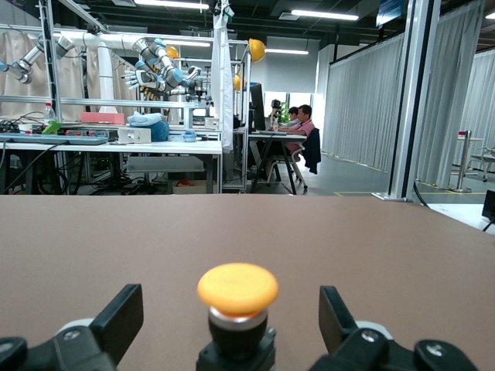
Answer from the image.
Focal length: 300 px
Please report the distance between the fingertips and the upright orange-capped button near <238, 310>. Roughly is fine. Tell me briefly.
The upright orange-capped button near <238, 310> is located 0.04 meters from the end effector's fingertips.
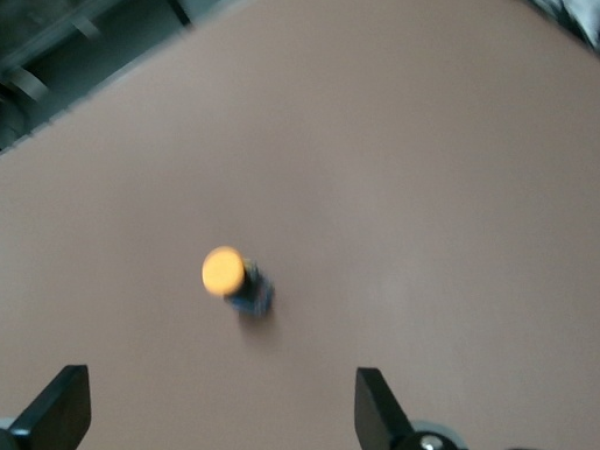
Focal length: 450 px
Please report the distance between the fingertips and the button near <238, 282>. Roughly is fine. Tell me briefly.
The button near <238, 282> is located 0.21 meters from the end effector's fingertips.
